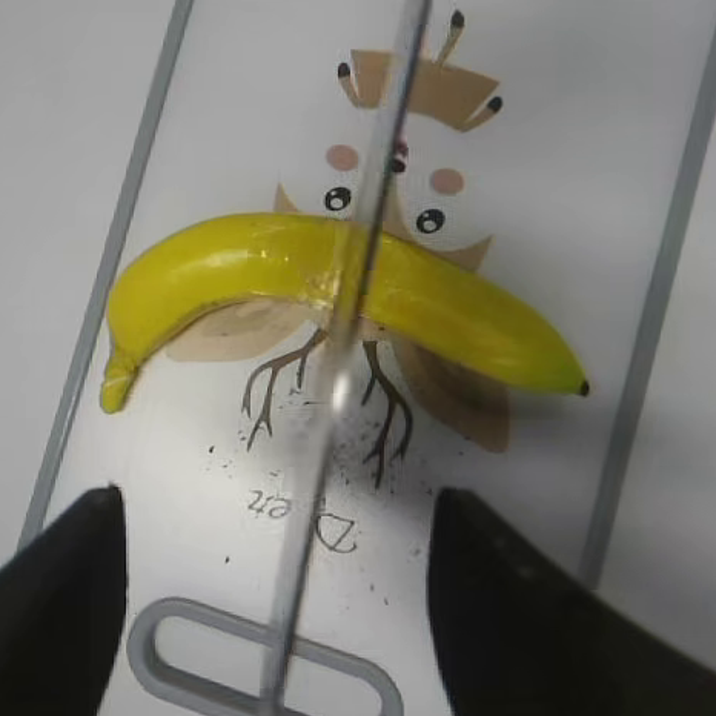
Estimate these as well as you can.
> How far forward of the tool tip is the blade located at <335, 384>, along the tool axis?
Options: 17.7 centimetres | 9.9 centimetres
17.7 centimetres
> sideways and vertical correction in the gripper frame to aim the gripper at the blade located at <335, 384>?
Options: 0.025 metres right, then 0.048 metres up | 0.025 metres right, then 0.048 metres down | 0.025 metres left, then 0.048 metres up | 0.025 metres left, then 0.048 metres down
0.025 metres right, then 0.048 metres down
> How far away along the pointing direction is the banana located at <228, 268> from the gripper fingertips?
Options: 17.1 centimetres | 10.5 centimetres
17.1 centimetres
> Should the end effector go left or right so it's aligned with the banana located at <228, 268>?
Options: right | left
left
